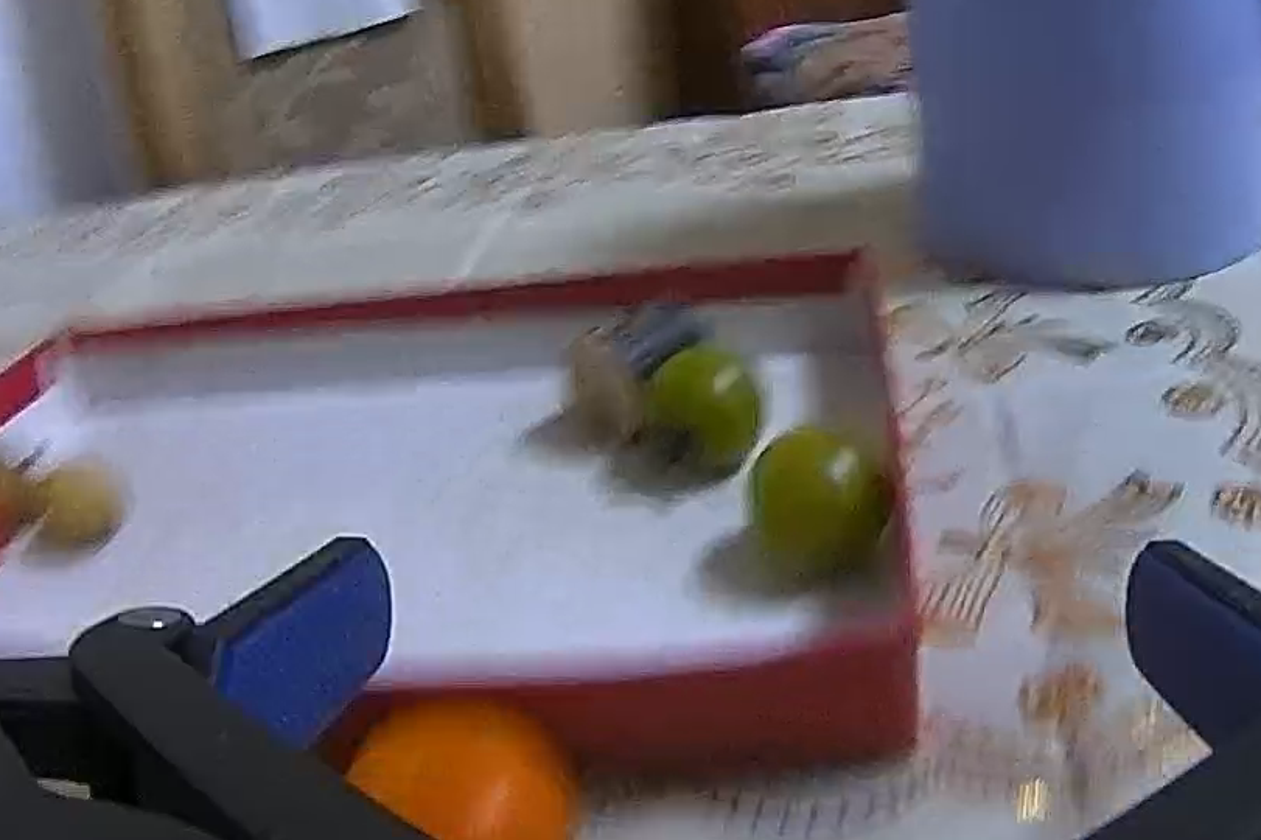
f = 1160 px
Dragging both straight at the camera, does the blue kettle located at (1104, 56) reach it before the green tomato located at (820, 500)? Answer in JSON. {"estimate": "no"}
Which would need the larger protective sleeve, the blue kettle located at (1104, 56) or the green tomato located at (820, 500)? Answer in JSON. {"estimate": "the blue kettle"}
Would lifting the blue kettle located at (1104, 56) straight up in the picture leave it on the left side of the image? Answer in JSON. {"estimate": "no"}
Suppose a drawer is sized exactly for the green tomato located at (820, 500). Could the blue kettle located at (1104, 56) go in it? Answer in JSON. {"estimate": "no"}
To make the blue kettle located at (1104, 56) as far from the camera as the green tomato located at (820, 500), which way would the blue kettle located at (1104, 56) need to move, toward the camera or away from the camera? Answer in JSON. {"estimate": "toward the camera"}
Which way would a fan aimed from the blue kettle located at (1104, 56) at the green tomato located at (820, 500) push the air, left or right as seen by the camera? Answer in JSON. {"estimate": "left"}
